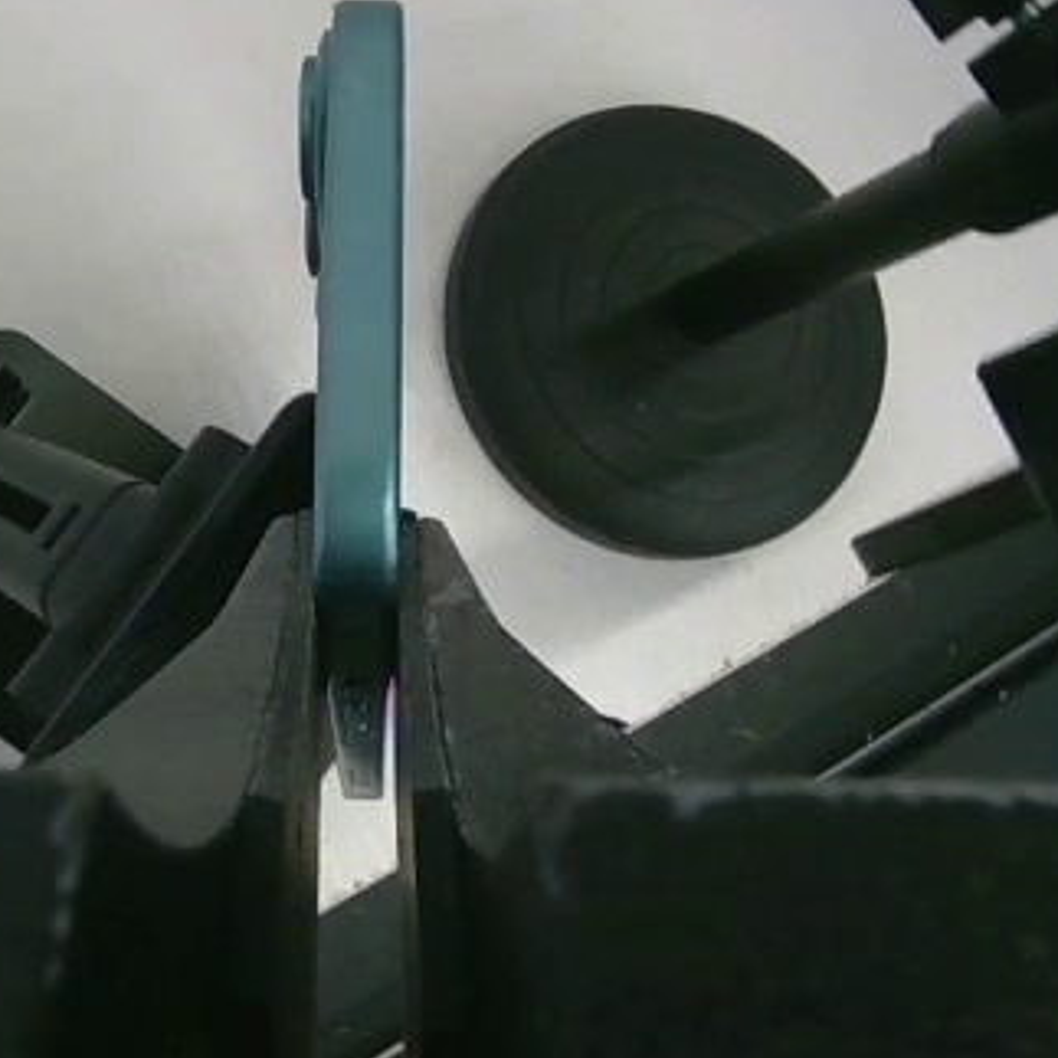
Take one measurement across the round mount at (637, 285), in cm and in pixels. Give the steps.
Actual span ≈ 10.9 cm
Endpoints: (557, 129), (769, 540)
Apparent span = √((769 − 557)² + (540 − 129)²) = 462 px
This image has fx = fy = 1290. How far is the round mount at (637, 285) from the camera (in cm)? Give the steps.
Depth = focal length × actual span / apparent span = 1290 × 10.9 / 462 = 30.4 cm
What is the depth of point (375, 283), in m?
0.118
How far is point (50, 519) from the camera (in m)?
0.197
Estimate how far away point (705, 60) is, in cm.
33.6
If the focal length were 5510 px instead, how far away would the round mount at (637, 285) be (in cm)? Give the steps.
Depth = focal length × actual span / apparent span = 5510 × 10.9 / 462 = 130.0 cm
